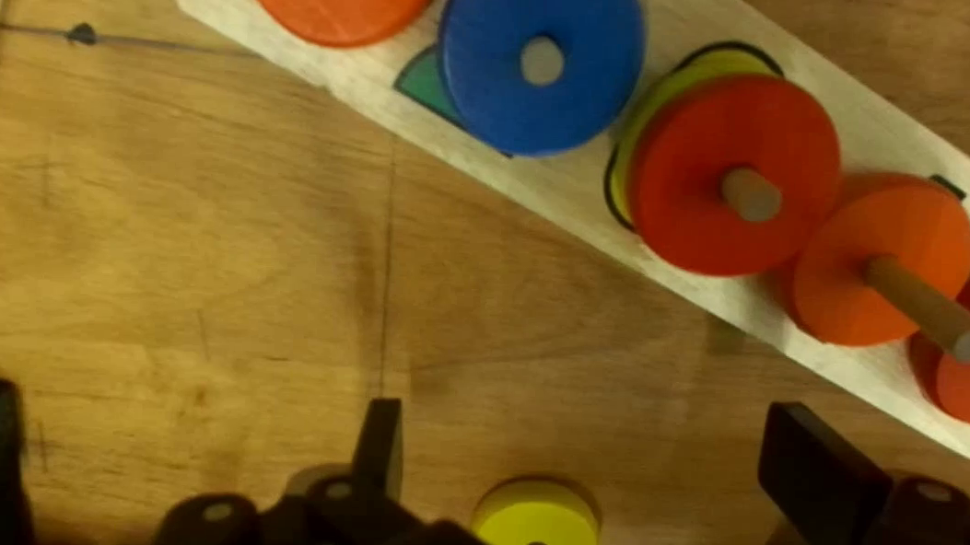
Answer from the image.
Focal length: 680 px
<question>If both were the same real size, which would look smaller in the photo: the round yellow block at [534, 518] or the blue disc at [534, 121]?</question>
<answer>the round yellow block</answer>
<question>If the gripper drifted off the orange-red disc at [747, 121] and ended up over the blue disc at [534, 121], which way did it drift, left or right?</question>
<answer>left</answer>
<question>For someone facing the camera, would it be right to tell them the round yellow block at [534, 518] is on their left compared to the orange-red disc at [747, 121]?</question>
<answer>no</answer>
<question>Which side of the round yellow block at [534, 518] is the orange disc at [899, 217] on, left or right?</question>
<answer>right</answer>
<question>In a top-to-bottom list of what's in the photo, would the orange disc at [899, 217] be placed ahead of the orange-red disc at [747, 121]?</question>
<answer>no</answer>
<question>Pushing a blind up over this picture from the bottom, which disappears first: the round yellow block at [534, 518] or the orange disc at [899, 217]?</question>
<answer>the round yellow block</answer>
